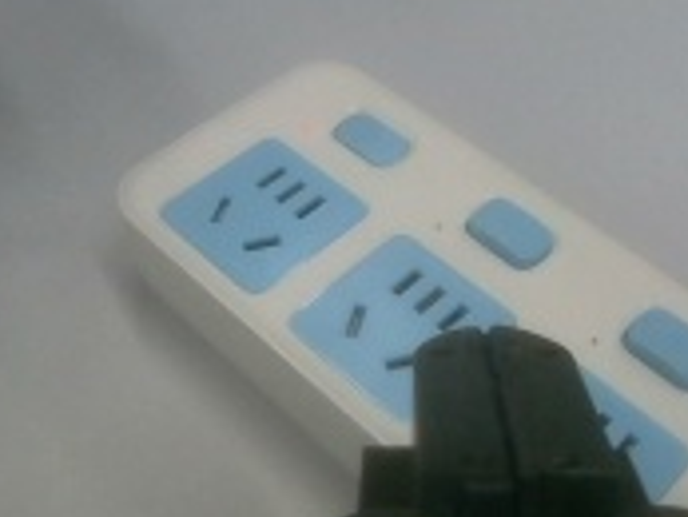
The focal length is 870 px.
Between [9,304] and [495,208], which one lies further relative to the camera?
[9,304]

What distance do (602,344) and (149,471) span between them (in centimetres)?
10.0

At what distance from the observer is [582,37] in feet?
0.90

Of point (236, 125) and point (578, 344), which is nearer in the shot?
point (578, 344)

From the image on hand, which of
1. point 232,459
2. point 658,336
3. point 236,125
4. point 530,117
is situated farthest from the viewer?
point 530,117

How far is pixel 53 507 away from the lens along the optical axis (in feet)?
0.60

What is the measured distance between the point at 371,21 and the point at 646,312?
149 millimetres

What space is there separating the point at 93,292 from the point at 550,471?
0.16 m

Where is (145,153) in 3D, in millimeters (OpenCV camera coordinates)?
(-54, -29, 248)

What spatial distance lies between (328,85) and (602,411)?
0.11m

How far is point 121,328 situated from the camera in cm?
21.1

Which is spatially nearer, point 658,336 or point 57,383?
point 658,336

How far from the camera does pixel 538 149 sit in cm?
24.5

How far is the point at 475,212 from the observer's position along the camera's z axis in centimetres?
18.8

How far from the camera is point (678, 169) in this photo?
0.783 feet

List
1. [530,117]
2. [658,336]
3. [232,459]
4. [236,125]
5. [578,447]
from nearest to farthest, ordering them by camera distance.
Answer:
[578,447], [658,336], [232,459], [236,125], [530,117]

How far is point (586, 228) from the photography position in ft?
0.62

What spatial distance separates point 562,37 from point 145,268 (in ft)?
0.50

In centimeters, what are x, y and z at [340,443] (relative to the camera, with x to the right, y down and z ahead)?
(-0.1, 3.8, 17.5)

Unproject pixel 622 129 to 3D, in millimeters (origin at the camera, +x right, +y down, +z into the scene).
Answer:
(81, -37, 250)

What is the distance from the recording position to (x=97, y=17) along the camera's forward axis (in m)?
0.28

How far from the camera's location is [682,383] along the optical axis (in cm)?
16.1

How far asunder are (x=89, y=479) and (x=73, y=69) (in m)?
0.14
